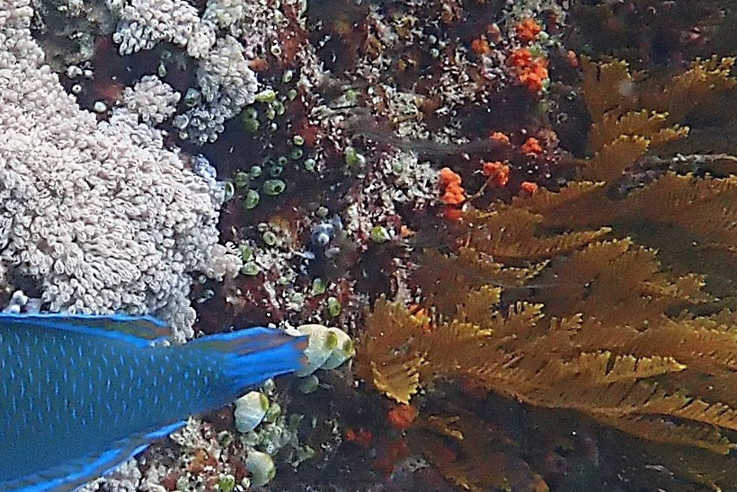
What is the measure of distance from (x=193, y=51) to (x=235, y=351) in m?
1.55

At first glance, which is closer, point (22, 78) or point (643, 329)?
point (22, 78)

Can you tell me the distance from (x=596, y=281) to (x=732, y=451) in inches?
40.6

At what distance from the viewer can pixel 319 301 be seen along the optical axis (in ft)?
10.3

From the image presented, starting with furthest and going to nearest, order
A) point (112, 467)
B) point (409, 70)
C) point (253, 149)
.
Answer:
point (409, 70) → point (253, 149) → point (112, 467)

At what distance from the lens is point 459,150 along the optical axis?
3.58m

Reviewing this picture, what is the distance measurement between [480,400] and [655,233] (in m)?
0.97

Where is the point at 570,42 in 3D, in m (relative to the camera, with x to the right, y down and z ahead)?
(0.89, -0.90, 4.09)

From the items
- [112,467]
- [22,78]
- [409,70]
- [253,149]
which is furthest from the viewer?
[409,70]

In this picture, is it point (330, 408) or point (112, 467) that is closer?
point (112, 467)

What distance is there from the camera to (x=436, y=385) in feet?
11.3

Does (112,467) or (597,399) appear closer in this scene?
(112,467)

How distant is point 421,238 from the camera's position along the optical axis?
342 centimetres

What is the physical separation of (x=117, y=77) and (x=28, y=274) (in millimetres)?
657

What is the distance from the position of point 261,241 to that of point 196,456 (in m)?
0.71

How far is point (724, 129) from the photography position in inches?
158

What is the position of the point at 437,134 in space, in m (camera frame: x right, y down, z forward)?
(0.27, -0.44, 3.63)

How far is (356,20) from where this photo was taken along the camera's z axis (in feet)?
11.2

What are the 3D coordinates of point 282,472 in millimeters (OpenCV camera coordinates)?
(-287, 761, 3158)

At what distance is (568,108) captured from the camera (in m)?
3.91

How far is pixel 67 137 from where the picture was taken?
2.50 m

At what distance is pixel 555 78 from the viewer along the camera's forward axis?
13.0 ft

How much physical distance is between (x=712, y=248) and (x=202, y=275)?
205 centimetres
